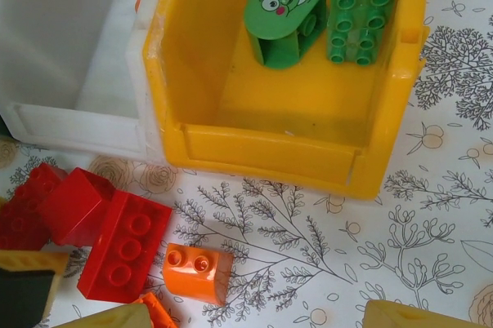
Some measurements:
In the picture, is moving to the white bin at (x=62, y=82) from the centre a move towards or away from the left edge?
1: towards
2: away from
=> 1
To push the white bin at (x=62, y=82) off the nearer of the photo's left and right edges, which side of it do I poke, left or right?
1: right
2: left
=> 1
